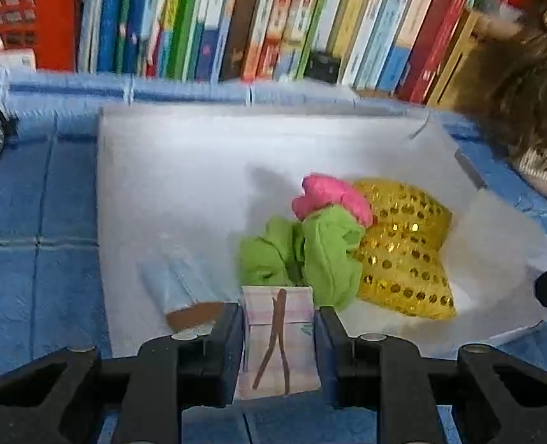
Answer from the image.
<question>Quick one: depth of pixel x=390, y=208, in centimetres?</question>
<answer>31.7 centimetres</answer>
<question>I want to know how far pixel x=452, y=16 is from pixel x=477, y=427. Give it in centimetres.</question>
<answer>45.2 centimetres</answer>
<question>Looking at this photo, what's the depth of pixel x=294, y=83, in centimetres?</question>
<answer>48.0 centimetres</answer>
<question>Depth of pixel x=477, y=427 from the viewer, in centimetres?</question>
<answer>7.5 centimetres</answer>
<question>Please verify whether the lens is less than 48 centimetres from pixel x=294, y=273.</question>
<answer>yes</answer>
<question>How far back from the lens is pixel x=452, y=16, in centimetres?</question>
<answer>42.7 centimetres</answer>
